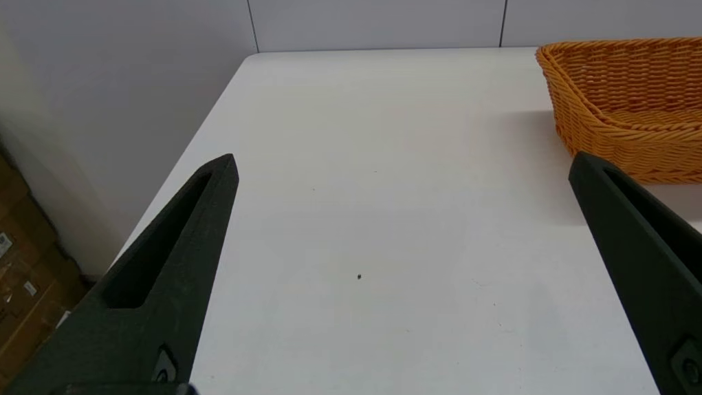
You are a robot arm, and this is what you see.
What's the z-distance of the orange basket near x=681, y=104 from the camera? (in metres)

0.51m

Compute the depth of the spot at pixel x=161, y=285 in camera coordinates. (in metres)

0.08m

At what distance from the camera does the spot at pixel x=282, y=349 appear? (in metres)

0.32m

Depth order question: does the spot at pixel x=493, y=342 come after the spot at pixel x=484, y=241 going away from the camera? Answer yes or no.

no

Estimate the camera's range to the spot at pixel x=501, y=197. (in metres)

0.43m

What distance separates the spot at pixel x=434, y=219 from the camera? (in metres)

0.41m

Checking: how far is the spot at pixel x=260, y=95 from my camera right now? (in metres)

0.61m

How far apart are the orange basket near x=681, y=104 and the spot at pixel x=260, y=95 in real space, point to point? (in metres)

0.54m

